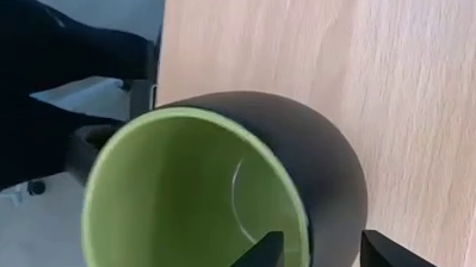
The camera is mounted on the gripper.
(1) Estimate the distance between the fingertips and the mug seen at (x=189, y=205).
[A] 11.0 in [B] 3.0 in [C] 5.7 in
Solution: B
